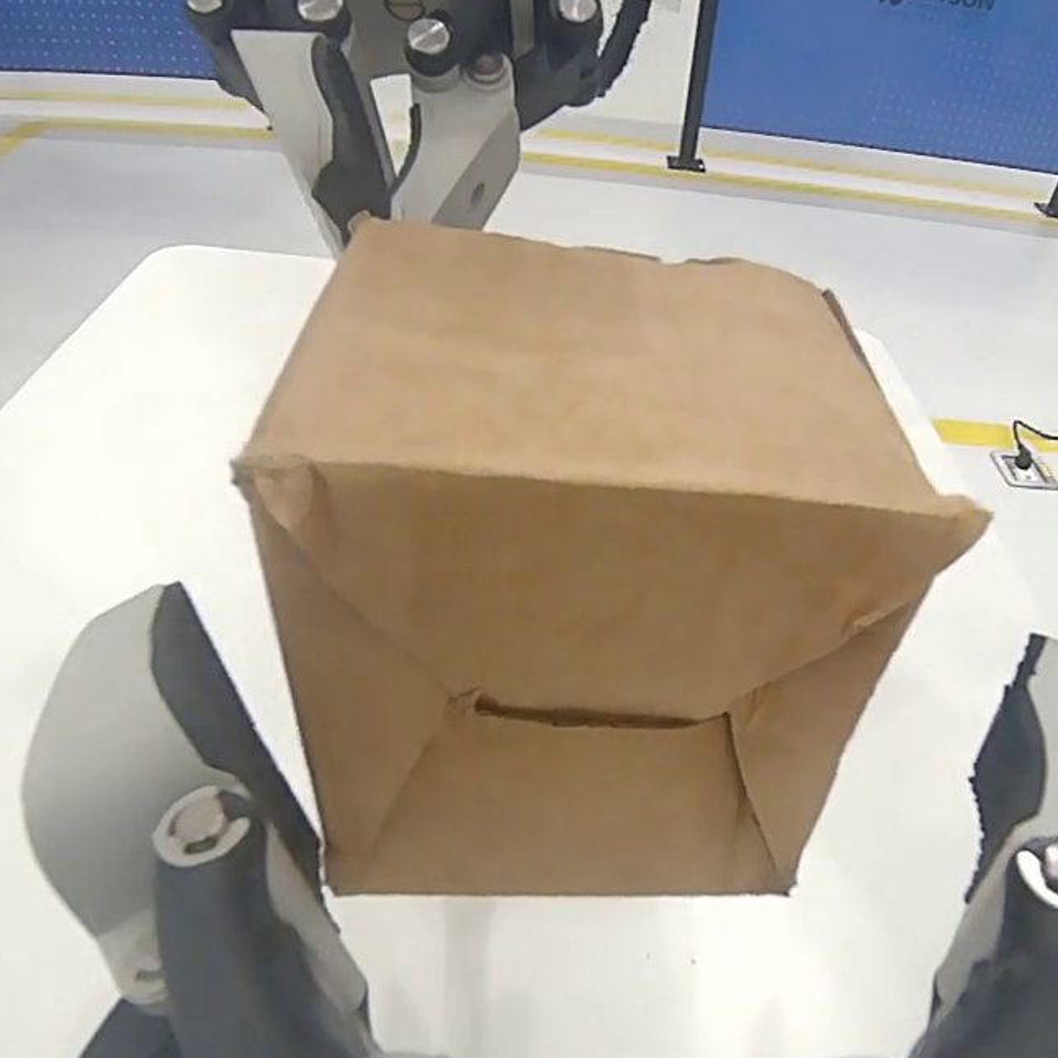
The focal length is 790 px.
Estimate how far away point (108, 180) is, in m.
2.213
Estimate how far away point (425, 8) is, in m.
0.166
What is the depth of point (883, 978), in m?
0.283
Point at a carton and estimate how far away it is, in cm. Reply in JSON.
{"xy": [587, 524], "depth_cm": 8.2}
